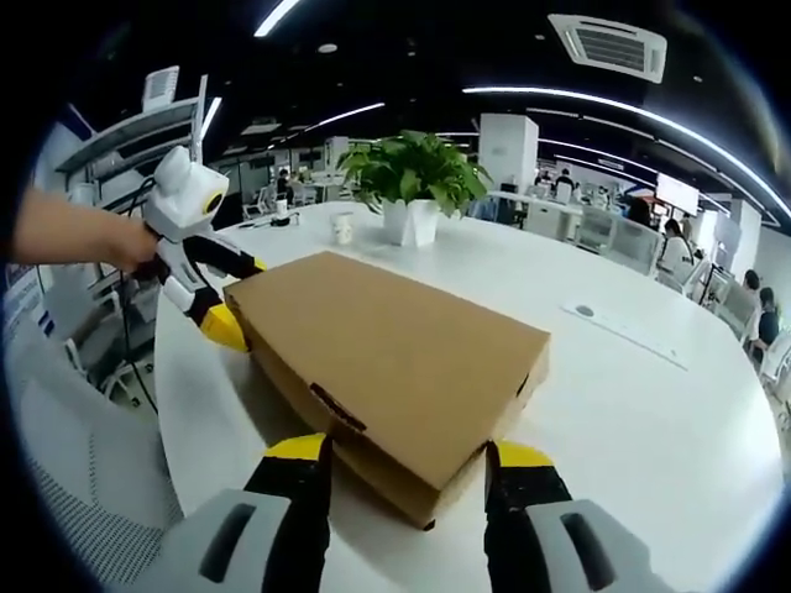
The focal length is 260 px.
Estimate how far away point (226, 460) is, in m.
0.17
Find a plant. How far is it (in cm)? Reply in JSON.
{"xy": [408, 167], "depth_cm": 52.4}
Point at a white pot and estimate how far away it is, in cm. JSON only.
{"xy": [410, 222], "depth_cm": 62.1}
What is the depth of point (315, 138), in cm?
527.2
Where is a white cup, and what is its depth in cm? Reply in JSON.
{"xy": [341, 221], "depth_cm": 65.9}
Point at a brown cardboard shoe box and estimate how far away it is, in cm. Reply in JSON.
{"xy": [397, 367], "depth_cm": 13.2}
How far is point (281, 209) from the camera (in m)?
1.25
